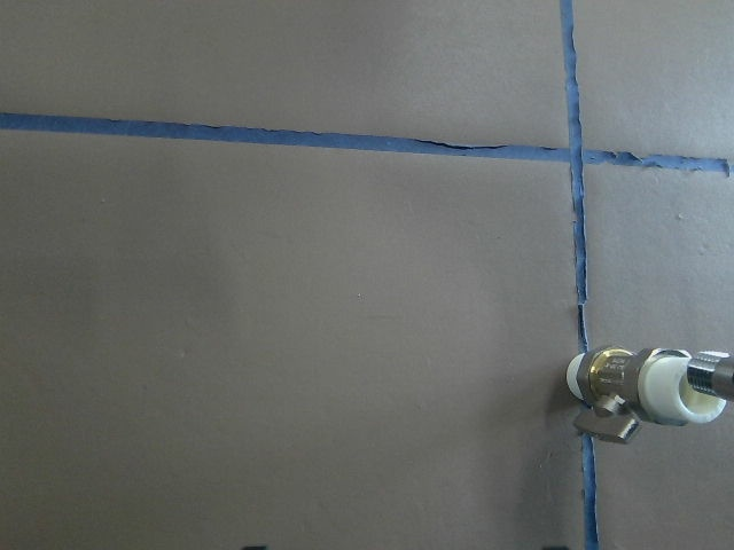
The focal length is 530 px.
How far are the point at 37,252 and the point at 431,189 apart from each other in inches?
9.52

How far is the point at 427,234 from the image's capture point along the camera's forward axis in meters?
0.351

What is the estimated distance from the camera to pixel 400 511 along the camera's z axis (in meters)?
0.328

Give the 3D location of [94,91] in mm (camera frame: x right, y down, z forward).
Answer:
(-165, -113, 321)

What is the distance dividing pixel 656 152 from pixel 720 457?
0.222 m

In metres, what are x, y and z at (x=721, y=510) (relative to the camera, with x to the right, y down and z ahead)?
(0.247, 0.162, 0.369)

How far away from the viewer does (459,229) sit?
1.167ft

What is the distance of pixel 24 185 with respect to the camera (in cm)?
30.9

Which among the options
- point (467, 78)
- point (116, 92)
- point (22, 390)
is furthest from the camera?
point (467, 78)

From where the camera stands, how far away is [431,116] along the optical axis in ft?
1.183

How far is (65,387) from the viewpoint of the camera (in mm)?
302

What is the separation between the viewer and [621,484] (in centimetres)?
35.7

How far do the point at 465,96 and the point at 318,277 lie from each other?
6.36 inches

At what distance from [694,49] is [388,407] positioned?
0.356m

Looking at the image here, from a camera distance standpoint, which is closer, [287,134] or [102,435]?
[102,435]

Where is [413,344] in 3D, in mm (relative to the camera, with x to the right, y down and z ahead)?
(29, 42, 342)

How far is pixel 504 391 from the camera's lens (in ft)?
1.146

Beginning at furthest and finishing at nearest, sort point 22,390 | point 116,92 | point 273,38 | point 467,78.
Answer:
point 467,78 → point 273,38 → point 116,92 → point 22,390

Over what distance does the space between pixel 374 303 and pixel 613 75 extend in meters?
0.246

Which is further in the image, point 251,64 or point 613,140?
point 613,140

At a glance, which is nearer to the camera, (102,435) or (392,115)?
(102,435)

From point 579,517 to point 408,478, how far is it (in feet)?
0.391

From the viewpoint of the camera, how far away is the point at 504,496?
1.120 feet
